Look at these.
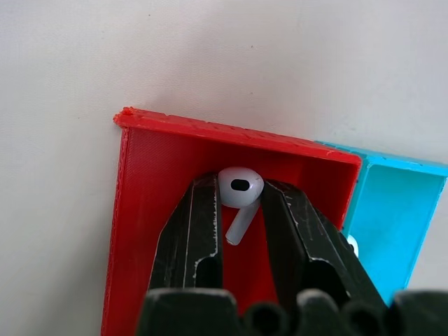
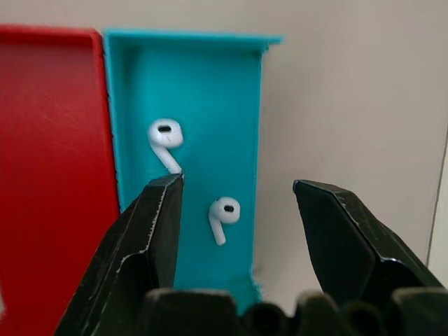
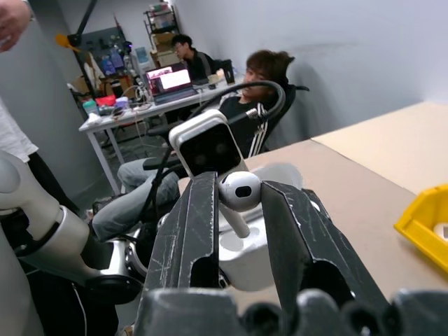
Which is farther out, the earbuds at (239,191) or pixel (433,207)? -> pixel (433,207)
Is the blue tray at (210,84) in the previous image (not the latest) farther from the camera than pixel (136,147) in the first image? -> yes
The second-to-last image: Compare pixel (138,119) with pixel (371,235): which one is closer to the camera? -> pixel (371,235)
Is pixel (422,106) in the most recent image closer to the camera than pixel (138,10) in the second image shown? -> no
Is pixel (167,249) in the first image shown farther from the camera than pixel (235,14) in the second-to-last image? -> no
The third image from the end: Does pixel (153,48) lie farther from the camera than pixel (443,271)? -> no
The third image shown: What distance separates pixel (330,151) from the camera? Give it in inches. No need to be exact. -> 27
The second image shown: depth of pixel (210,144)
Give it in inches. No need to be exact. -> 6
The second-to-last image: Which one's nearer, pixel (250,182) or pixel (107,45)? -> pixel (107,45)
